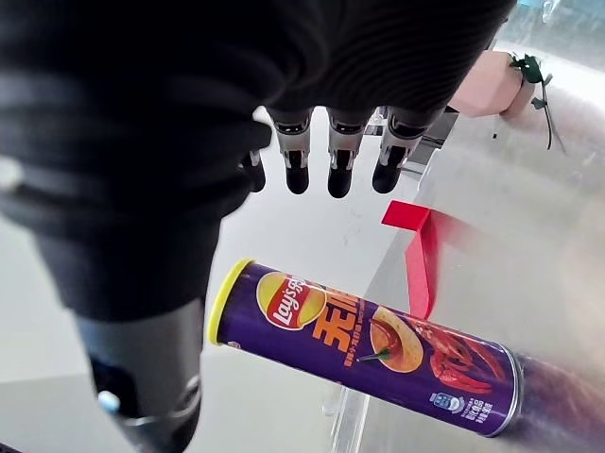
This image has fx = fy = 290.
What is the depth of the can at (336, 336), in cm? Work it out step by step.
Physical span ≈ 17.1 cm
Opposite edges: (217, 296), (518, 398)
Span in the image = sqrt((518 - 217)^2 + (398 - 296)^2) = 318 px
Depth = focal length * physical span / span in the image = 290 * 17.1 / 318 = 15.6 cm
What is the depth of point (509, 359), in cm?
16.8
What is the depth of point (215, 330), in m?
0.157
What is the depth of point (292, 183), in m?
0.183
